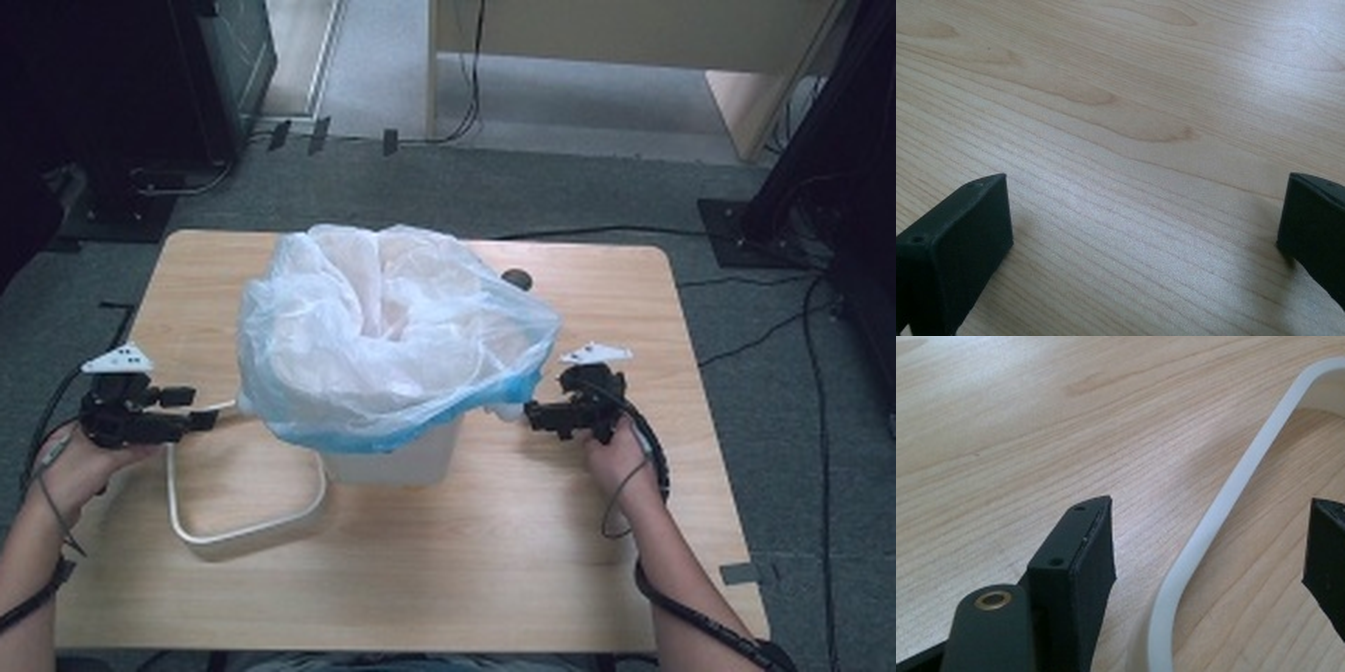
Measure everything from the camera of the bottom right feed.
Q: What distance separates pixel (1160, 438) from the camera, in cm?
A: Around 16.7 cm.
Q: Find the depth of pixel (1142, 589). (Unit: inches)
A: About 5.4 in from the camera.
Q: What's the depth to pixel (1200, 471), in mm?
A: Depth: 161 mm.
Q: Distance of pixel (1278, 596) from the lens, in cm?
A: It's 13.8 cm away.
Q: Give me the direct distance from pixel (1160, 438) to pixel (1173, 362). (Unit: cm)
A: Around 4.7 cm.
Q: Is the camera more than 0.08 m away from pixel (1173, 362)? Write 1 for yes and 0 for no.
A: 1
